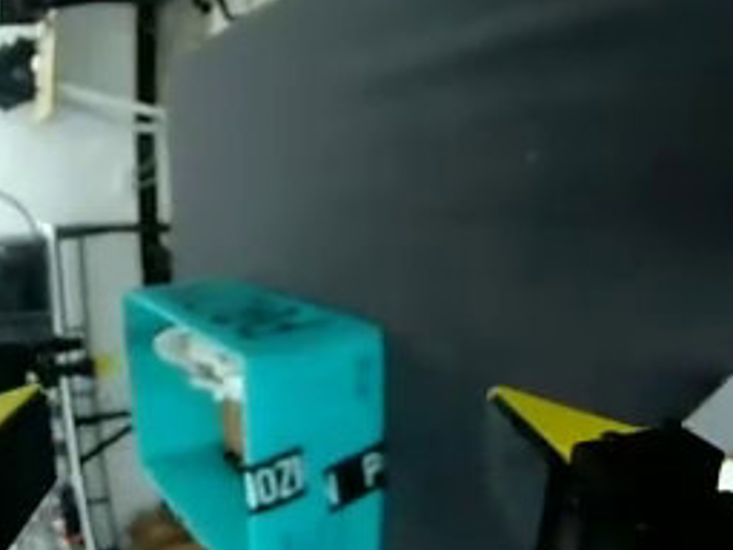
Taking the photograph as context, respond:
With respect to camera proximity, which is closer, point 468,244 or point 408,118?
point 468,244

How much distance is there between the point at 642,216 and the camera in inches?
14.85

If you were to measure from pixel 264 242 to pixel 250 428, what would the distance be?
0.318 meters

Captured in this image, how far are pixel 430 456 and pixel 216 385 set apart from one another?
0.307m

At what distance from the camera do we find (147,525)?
3260 millimetres

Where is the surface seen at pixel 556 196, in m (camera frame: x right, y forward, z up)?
(0.142, 0.431, 0.054)

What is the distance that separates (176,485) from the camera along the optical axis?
0.817 m

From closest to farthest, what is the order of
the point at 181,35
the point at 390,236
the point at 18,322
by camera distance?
the point at 390,236
the point at 18,322
the point at 181,35

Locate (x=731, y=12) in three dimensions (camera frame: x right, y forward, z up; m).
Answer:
(0.231, 0.297, 0.145)

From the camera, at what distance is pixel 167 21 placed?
118.04 inches

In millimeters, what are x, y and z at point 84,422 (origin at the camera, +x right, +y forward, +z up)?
(-1585, 3175, -911)

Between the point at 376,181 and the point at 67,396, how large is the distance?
2568 millimetres

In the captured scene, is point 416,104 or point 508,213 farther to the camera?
point 416,104

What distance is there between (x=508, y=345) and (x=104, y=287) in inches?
122.70

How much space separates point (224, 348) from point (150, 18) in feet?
10.520

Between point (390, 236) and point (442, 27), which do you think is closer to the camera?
point (442, 27)

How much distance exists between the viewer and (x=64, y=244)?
117.91 inches

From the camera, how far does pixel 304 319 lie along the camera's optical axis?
65.7cm

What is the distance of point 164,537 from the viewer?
10.271 feet

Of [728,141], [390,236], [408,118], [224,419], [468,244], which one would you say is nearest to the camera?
[728,141]

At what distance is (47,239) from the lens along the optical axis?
100.51 inches

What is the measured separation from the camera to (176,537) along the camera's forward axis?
3.142 m

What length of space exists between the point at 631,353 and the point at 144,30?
342.1 centimetres
